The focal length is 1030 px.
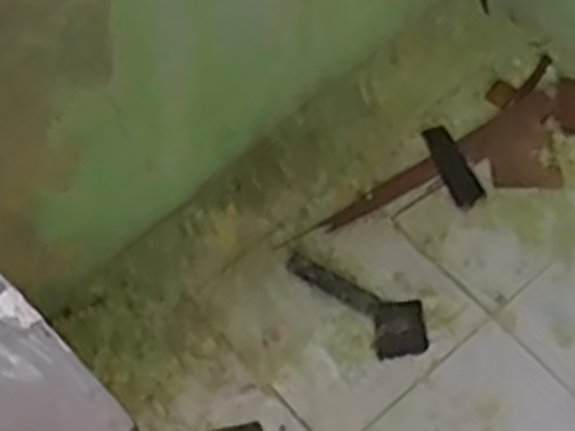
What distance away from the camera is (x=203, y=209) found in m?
1.473

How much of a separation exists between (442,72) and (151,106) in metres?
0.564

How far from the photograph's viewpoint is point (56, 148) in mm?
1126

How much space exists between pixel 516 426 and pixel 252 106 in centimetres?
56.7

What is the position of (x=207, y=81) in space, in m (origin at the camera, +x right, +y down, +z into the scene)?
(-0.100, -0.165, 1.296)

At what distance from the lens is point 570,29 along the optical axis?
5.188 ft

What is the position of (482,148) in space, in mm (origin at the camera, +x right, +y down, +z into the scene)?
(297, -101, 1577)

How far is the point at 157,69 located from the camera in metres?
1.194

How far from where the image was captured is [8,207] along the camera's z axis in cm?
107.2

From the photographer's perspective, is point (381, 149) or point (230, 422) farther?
point (381, 149)

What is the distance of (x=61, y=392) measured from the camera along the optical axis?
40.7 cm

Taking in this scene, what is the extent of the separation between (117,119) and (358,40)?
1.983ft

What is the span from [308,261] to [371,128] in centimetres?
24.5

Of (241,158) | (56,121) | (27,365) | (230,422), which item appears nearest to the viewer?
(27,365)

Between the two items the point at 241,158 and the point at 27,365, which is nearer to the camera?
the point at 27,365

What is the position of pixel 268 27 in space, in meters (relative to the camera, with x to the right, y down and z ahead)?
(-0.023, -0.232, 1.301)

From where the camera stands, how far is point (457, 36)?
166.0 cm

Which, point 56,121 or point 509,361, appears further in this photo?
point 509,361

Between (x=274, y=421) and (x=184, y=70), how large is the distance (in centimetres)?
46.8

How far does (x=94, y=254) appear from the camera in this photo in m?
1.398

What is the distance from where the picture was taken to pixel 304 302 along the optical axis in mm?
1434

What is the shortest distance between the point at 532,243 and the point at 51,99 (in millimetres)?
751

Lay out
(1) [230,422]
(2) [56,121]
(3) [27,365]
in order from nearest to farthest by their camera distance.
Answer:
(3) [27,365] < (2) [56,121] < (1) [230,422]
